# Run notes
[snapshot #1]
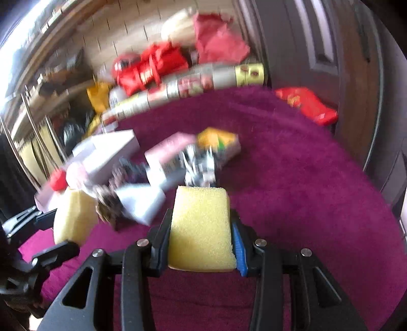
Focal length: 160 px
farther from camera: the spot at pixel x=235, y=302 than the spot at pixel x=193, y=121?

no

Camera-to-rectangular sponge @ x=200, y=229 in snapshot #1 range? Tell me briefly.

9.4 cm.

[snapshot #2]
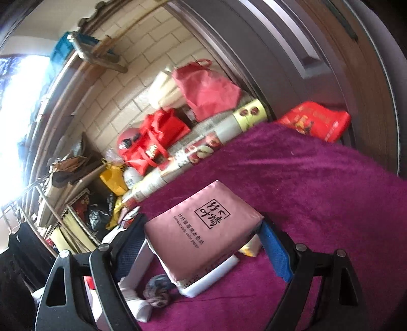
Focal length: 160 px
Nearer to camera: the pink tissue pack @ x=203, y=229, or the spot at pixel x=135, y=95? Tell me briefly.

Going with the pink tissue pack @ x=203, y=229.

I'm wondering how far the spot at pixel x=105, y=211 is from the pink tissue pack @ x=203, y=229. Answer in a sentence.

The distance is about 122.0 cm.

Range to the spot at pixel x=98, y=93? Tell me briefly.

Approximately 100.0 cm.

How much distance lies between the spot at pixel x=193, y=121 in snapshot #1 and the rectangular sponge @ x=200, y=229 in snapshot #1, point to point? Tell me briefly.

Somewhere around 36.0 cm.

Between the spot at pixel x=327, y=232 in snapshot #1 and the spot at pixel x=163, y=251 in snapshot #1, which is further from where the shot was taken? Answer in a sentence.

That would be the spot at pixel x=327, y=232 in snapshot #1.

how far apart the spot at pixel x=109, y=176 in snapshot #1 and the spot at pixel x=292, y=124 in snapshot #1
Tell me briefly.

About 40.3 cm.

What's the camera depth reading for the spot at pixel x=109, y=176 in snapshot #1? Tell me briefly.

Approximately 30.2 cm.

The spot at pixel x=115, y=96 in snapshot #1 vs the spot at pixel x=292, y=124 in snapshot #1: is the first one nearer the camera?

no

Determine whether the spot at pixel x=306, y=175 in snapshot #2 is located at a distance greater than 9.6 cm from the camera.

yes

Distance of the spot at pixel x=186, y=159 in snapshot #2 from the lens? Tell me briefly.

Around 69.9 cm.

